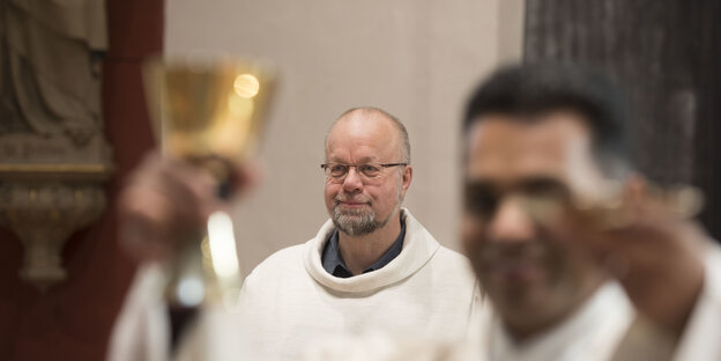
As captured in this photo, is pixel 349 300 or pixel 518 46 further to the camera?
pixel 518 46

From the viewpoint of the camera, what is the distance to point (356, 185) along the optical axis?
3740mm

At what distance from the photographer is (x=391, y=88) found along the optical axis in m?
5.47

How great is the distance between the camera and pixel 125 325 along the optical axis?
129 cm

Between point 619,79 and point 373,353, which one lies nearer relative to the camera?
point 373,353

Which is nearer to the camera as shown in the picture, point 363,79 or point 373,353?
point 373,353

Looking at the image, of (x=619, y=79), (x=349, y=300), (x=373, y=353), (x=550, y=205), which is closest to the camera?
(x=550, y=205)

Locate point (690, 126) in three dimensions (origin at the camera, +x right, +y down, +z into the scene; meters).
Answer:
(1.72, -0.28, 4.63)

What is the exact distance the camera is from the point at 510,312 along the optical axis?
4.09 ft

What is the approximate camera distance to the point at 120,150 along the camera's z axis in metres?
5.23

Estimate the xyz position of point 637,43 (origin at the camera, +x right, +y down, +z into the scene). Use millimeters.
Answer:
(1511, -747, 4852)

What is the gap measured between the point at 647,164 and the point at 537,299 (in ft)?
11.9

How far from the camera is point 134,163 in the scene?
5246mm

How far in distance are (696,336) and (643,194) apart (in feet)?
0.63

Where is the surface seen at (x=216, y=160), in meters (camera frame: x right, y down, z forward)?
(-0.19, -0.03, 1.20)

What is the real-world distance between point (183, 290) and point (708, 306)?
68 cm

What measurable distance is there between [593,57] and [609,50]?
0.31 ft

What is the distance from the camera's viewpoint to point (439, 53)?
214 inches

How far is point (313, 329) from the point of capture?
3643mm

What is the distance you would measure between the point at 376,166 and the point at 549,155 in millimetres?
2611

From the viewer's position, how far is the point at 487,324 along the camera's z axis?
1.42 meters

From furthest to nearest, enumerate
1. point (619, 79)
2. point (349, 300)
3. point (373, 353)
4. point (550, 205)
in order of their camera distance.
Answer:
point (619, 79)
point (349, 300)
point (373, 353)
point (550, 205)

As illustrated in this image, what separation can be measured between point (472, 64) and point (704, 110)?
4.63 feet
